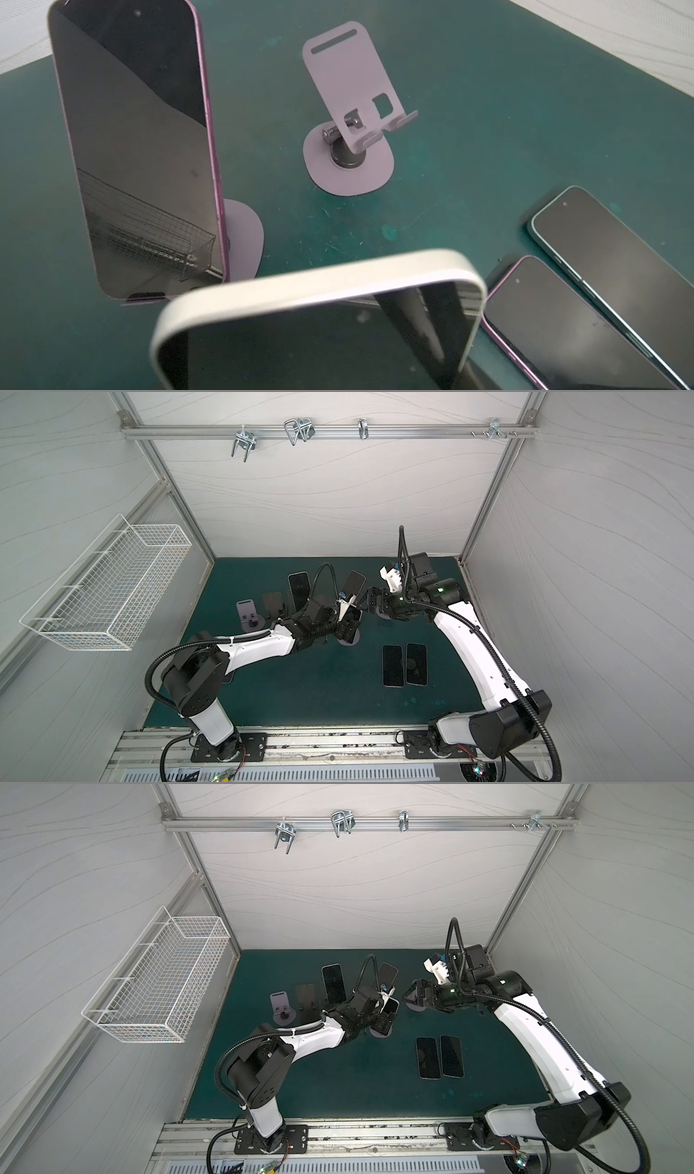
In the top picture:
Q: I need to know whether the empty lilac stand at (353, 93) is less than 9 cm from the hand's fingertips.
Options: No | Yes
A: No
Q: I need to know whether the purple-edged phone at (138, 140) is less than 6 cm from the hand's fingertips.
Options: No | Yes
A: No
